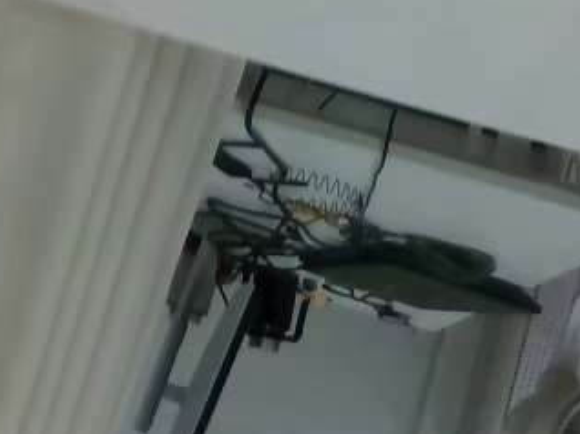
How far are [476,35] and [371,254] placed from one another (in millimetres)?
1053

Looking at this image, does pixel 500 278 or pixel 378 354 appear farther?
pixel 378 354

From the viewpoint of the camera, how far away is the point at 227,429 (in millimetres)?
2652

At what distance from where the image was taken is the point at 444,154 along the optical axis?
1.12 m

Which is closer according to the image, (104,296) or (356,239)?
(104,296)

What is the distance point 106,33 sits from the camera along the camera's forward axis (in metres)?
0.72

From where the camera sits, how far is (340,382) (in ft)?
8.74

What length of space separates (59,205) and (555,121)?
1.031 ft

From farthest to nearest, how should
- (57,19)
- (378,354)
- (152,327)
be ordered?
(378,354)
(152,327)
(57,19)

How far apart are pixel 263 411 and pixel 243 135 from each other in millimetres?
1550

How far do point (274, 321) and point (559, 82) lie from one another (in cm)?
151.6

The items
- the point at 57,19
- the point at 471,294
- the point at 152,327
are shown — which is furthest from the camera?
the point at 471,294

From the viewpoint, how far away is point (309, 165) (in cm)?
125.5

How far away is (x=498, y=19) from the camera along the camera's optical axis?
0.54 metres

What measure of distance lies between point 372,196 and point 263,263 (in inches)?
28.12

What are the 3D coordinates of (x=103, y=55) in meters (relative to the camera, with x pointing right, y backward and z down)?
(-0.121, -0.725, -0.104)

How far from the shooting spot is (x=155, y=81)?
0.75m

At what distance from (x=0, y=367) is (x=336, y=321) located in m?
1.99

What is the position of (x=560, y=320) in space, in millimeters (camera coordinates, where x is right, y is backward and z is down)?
(567, -2341, 217)

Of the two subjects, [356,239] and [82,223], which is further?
[356,239]

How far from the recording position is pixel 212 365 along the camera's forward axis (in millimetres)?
1627

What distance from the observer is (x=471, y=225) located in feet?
4.33

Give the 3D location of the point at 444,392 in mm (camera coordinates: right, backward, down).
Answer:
(371, -2661, 424)
